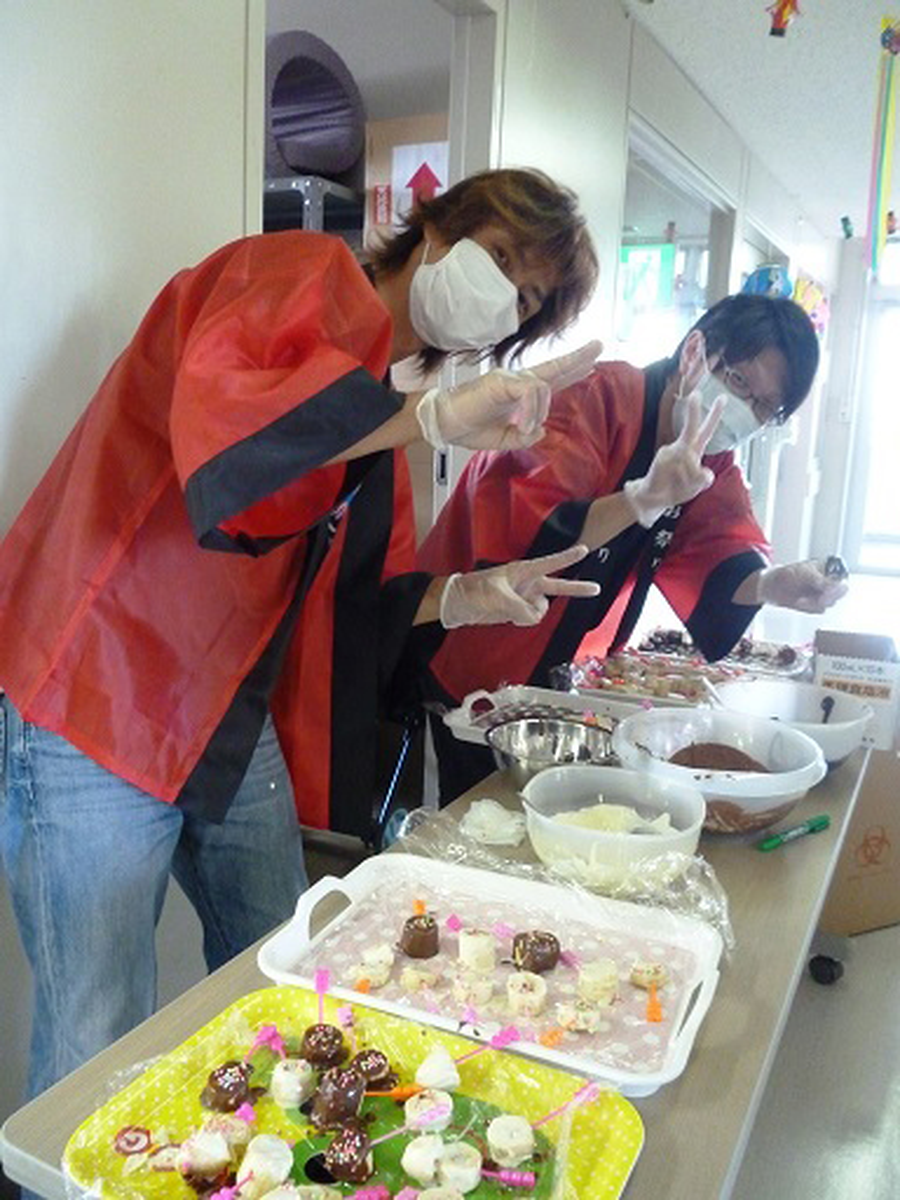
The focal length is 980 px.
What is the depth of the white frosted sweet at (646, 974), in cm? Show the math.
Edges: (629, 976), (667, 976)
Physical size ~ 3.0 cm
Size in the image = 667 - 629 = 38 px
Depth = focal length * physical size / size in the image = 980 * 3.0 / 38 = 77.4 cm
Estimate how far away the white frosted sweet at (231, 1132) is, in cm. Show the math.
Edges: (212, 1116), (248, 1143)
Physical size ~ 2.9 cm
Size in the image = sqrt((248 - 212)**2 + (1143 - 1116)**2) = 45 px
Depth = focal length * physical size / size in the image = 980 * 2.9 / 45 = 63.2 cm
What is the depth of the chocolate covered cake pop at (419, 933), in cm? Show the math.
Edges: (419, 913), (419, 959)
Physical size ~ 3.9 cm
Size in the image = 959 - 913 = 46 px
Depth = focal length * physical size / size in the image = 980 * 3.9 / 46 = 83.1 cm
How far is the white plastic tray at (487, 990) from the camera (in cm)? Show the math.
Edges: (303, 894), (703, 1022)
Physical size ~ 35.6 cm
Size in the image = sqrt((703 - 303)**2 + (1022 - 894)**2) = 420 px
Depth = focal length * physical size / size in the image = 980 * 35.6 / 420 = 83.1 cm
